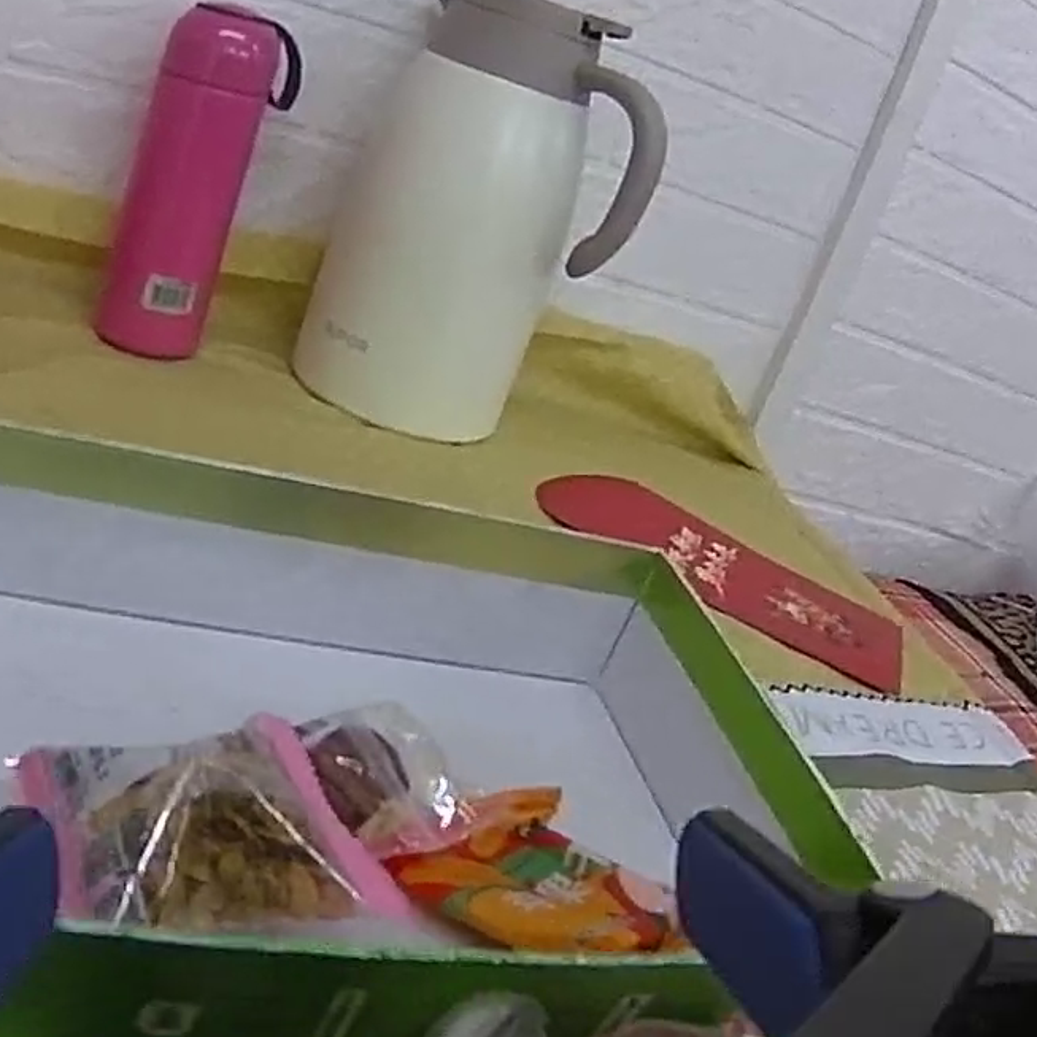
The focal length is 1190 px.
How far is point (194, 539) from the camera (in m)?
0.417
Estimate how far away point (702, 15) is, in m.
0.716
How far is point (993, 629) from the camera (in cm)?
94.3
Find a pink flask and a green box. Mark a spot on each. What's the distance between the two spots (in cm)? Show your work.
Pink flask: at (221, 53), depth ≈ 58.9 cm
Green box: at (81, 591), depth ≈ 41.8 cm
Gap in the image plane ≈ 27.9 cm
Depth gap = 58.9 − 41.8 = 17.1 cm
Distance = √(gap in the image plane² + depth gap²) = √(27.9² + 17.1²) = 32.7 cm
